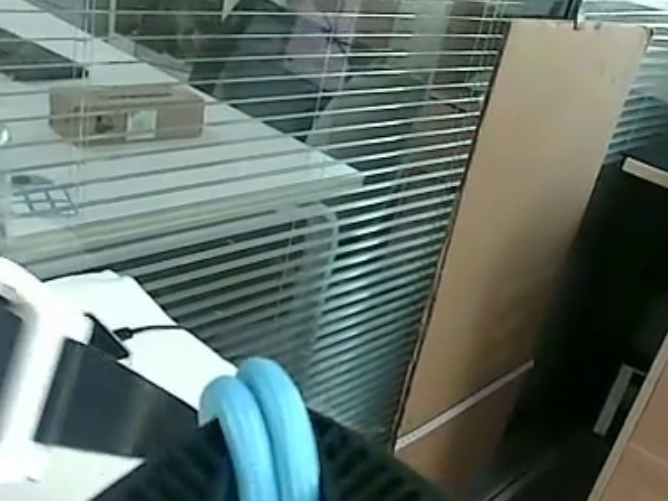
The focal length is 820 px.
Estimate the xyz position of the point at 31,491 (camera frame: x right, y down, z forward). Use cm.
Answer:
(-20.6, 16.4, 54.4)

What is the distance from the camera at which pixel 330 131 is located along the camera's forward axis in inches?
40.48

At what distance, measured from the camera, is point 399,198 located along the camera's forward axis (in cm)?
117.1

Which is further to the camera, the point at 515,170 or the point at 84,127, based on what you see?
the point at 515,170

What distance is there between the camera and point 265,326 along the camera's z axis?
1.081m

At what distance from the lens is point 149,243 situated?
2.922 feet

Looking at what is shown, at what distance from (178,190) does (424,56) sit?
0.399m

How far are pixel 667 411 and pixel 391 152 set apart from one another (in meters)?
0.530

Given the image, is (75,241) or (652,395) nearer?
(75,241)

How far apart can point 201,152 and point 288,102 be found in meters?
0.127

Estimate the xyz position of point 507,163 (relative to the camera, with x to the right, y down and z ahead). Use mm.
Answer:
(265, -132, 1273)

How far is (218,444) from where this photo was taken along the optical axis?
0.122m

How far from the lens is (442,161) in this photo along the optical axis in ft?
3.980

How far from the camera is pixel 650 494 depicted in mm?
1201

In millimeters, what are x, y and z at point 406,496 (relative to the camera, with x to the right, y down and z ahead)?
(10, 34, 112)

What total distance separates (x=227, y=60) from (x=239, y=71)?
22 millimetres

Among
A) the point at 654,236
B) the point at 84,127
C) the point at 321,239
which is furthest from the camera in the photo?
the point at 654,236

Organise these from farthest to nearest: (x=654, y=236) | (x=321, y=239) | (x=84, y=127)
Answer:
(x=654, y=236)
(x=321, y=239)
(x=84, y=127)

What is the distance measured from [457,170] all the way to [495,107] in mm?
109

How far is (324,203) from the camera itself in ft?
3.522

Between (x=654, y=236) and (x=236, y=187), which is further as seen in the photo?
(x=654, y=236)

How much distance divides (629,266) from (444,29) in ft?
2.828

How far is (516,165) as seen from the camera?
1.299 meters
